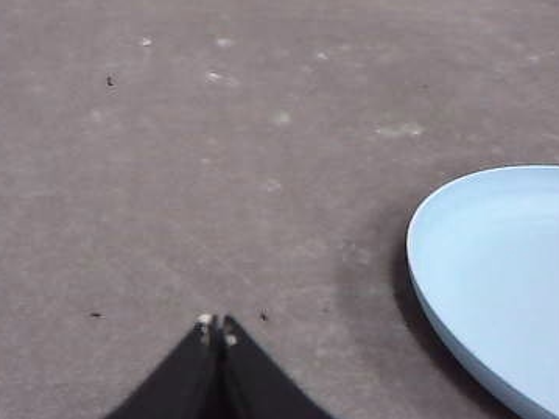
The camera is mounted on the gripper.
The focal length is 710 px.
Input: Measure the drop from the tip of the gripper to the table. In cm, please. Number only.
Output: 11.4
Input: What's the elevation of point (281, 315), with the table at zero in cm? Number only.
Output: 0.0
